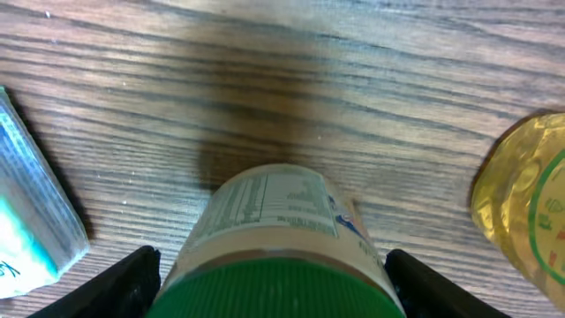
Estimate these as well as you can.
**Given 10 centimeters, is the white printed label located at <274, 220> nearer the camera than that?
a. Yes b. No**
a

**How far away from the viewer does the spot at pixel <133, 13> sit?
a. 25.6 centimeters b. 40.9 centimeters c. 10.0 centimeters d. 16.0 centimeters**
c

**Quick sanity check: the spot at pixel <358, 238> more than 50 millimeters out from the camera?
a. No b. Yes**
b

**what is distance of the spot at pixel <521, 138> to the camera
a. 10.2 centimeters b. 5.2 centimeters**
a

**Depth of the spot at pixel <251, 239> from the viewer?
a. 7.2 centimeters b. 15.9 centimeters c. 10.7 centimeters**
a

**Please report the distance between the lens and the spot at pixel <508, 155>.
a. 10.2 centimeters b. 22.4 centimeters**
a

